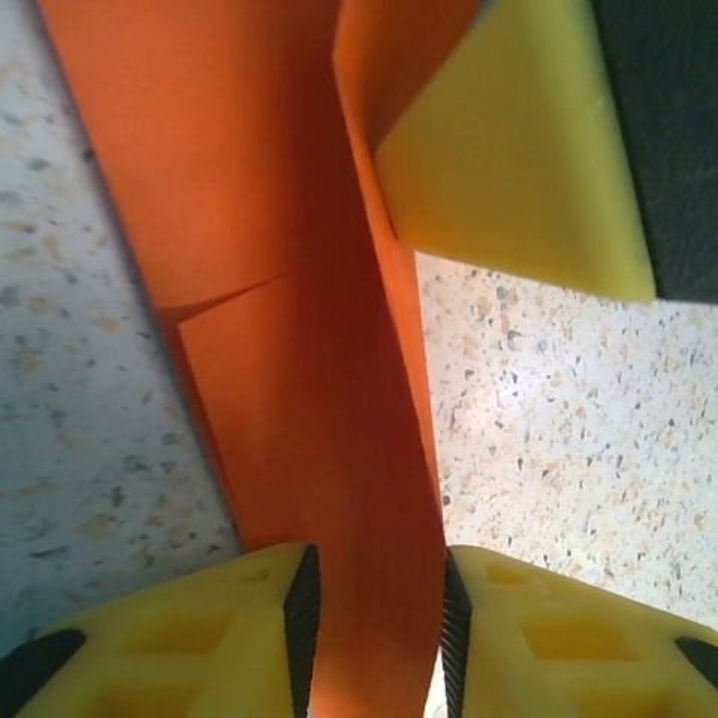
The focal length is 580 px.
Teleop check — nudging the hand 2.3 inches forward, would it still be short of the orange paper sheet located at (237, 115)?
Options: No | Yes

No

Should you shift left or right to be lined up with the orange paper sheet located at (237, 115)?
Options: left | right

left

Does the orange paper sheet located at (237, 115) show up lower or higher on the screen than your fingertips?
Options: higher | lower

higher

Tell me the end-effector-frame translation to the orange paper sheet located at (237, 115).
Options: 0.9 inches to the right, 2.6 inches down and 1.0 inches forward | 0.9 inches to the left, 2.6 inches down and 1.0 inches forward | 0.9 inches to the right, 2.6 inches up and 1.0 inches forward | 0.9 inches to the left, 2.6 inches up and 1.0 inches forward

0.9 inches to the left, 2.6 inches up and 1.0 inches forward

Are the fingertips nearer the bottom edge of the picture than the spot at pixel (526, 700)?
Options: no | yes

no

